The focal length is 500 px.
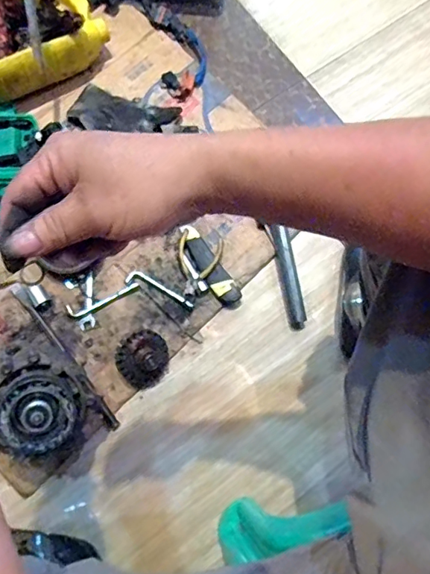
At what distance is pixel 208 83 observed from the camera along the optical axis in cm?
89.1

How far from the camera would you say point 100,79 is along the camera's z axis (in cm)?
88.4

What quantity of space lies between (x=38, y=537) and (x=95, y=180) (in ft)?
1.992

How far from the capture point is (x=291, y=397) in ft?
2.595

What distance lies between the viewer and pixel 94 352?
0.785 m

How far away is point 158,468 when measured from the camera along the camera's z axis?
0.754 meters

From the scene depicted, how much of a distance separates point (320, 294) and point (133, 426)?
1.204ft

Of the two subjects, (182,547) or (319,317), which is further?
(319,317)

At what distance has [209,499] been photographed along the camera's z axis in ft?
2.465

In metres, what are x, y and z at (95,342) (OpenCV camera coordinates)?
(-0.190, 0.087, 0.787)

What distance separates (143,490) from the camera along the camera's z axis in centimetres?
74.1

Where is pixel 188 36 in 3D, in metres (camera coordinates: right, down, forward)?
(-0.050, -0.467, 0.907)

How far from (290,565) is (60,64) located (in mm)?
787

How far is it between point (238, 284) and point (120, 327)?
202mm

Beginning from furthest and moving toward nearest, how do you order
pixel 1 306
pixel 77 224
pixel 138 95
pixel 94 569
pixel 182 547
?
pixel 138 95 > pixel 1 306 > pixel 182 547 > pixel 94 569 > pixel 77 224

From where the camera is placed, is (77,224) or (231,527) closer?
(77,224)

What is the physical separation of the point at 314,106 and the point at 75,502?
0.776 meters

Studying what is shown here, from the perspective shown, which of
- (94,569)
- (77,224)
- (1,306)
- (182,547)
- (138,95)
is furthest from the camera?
(138,95)

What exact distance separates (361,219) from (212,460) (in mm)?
567

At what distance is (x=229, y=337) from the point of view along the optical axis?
808 millimetres

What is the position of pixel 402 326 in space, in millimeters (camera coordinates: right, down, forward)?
(153, 32, 410)

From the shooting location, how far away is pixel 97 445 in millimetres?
761

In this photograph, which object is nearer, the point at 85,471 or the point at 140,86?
the point at 85,471
